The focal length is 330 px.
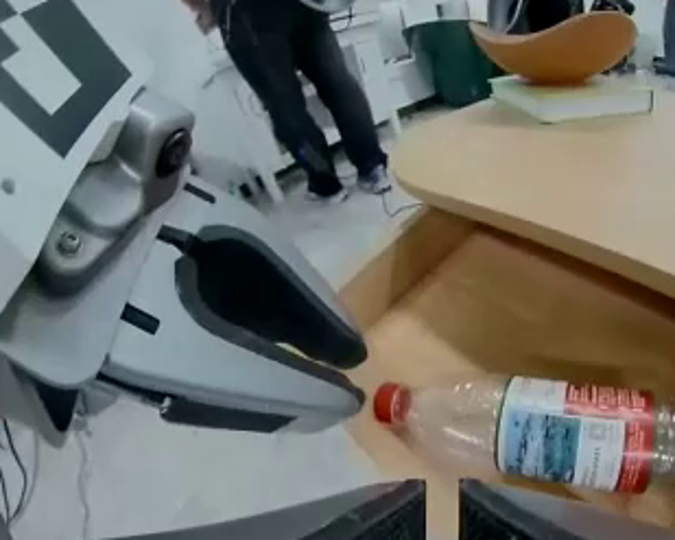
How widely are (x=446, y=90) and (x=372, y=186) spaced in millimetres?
1528

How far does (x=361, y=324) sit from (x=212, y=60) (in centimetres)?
218.5

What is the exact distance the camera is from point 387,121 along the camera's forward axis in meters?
2.11

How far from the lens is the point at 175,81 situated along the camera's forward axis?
187.8 cm

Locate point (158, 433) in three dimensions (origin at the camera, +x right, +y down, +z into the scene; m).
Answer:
(-0.541, 0.443, 0.881)

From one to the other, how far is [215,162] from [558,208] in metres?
2.16

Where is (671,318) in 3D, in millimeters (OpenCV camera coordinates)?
(261, 30, 173)

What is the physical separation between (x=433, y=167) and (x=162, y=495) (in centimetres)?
92.8

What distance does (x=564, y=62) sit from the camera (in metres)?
0.31

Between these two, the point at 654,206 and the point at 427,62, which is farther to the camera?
the point at 427,62

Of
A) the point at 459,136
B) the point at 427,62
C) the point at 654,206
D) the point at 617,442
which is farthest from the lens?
the point at 427,62

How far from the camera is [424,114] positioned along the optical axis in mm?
2520

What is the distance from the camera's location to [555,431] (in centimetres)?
13.3

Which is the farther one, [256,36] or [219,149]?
[219,149]

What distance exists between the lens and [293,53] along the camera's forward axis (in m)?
1.33

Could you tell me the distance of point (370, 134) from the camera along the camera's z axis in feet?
4.93

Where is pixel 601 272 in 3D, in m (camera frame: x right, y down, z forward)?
(0.240, -0.006, 0.241)

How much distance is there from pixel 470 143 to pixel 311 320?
0.30 meters

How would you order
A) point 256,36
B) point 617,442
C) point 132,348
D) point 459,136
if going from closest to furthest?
point 132,348 < point 617,442 < point 459,136 < point 256,36

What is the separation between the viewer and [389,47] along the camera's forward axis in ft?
8.20

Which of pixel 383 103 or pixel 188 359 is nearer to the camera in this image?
pixel 188 359

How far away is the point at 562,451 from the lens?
12.7cm

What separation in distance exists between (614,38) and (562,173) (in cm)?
23.1
